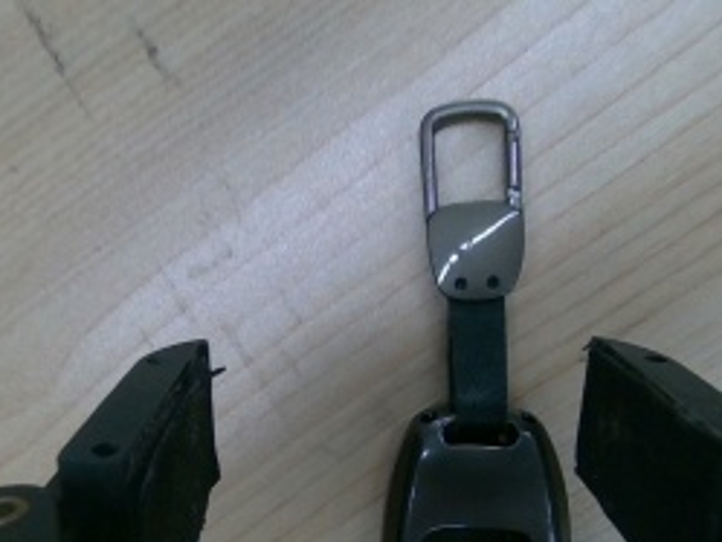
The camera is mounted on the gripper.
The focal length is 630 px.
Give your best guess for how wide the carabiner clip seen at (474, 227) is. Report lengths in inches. Just about 0.8in.
